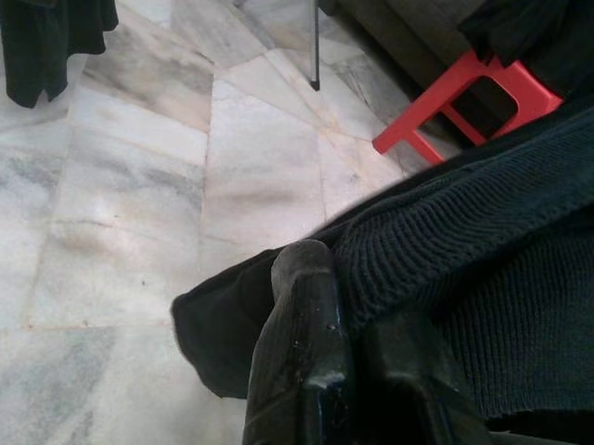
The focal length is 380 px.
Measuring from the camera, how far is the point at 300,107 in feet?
3.789

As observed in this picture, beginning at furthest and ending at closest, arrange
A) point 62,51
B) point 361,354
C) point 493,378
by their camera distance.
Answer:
point 62,51 > point 493,378 > point 361,354

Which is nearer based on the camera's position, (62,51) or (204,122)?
(62,51)

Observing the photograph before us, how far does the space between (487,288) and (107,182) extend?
807 millimetres

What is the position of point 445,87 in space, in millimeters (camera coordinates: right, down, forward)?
(389, -363, 1012)

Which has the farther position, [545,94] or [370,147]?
[370,147]

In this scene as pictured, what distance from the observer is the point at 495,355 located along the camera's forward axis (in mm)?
83

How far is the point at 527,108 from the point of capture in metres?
0.884

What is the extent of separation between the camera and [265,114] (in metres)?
1.065

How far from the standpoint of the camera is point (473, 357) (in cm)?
8.3

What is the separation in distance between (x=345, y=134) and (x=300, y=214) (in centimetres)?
38.5

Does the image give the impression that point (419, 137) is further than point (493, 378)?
Yes

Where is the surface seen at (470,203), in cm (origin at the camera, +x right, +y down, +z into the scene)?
(3.3, -0.4, 7.3)

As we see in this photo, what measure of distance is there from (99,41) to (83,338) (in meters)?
0.579

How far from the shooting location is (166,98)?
92.9 centimetres

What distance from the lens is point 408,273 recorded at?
0.215 feet

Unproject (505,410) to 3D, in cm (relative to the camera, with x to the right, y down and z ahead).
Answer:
(4.5, 4.1, 8.3)

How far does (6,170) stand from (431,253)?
839mm

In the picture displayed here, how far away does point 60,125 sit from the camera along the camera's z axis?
77.6cm

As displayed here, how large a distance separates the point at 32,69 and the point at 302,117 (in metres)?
0.672

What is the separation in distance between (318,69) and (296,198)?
500 mm

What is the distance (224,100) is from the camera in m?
1.015

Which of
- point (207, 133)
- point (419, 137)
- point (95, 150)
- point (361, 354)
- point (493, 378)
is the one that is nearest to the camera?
point (361, 354)
